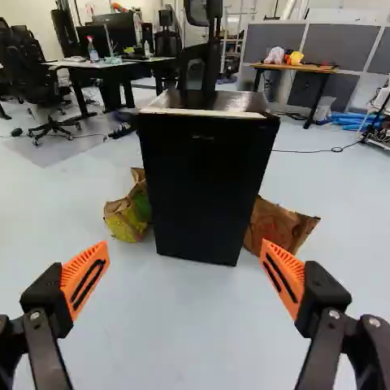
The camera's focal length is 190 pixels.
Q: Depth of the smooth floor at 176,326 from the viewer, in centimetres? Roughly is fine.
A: Roughly 82 centimetres from the viewpoint.
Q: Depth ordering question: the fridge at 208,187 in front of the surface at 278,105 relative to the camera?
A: Yes
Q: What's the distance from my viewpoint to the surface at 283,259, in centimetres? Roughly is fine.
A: Roughly 15 centimetres from the viewpoint.
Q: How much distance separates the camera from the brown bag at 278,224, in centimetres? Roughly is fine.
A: 105 centimetres, roughly.
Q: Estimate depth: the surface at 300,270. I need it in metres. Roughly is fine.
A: I'd say 0.14 metres.
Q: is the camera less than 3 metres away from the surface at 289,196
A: Yes
